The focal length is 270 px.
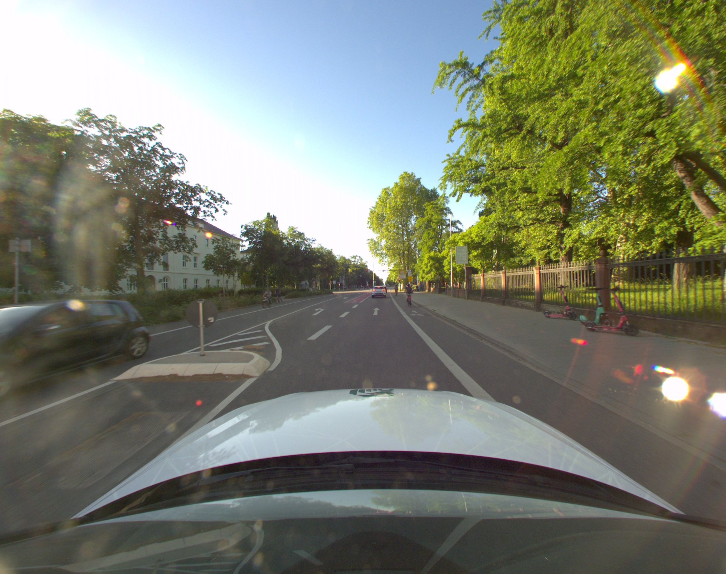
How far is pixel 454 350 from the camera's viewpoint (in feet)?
21.3

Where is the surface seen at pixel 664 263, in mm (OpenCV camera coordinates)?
(7354, -550, 6742)

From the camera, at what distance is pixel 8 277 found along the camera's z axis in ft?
47.6

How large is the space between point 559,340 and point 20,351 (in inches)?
415

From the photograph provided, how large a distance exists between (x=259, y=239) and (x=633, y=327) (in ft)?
94.6

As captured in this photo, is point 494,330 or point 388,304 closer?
point 494,330

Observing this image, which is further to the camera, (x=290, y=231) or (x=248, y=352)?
(x=290, y=231)

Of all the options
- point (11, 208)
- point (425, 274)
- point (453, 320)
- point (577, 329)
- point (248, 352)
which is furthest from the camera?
point (425, 274)

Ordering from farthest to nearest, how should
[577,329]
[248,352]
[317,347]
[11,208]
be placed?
[11,208] → [577,329] → [317,347] → [248,352]

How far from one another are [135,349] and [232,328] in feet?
15.1

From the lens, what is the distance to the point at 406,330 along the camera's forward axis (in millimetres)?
9361

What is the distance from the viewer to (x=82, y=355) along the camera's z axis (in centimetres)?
503

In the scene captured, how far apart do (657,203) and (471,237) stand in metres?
13.5

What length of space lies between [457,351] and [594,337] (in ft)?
11.8

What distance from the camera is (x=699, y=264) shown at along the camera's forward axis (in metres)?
5.91

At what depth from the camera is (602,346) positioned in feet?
19.6

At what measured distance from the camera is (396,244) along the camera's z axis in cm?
6146

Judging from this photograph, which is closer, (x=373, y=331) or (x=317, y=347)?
(x=317, y=347)

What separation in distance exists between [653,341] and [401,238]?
198 feet

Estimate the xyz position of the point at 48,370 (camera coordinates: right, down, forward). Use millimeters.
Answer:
(-5226, 1381, 4446)

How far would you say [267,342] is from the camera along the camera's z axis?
24.9 feet

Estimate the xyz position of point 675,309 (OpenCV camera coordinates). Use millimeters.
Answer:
(7798, 590, 6898)

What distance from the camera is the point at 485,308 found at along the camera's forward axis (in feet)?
48.8
